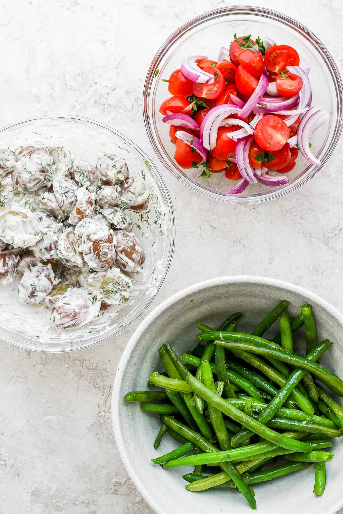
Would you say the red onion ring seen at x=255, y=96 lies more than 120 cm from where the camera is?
No.
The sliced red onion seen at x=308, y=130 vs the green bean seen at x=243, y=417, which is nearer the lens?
The green bean.
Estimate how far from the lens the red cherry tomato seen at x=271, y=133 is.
Around 53.9 cm.
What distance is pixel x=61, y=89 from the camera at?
Around 59.5 cm.
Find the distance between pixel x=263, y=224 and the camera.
Around 59.9 cm.
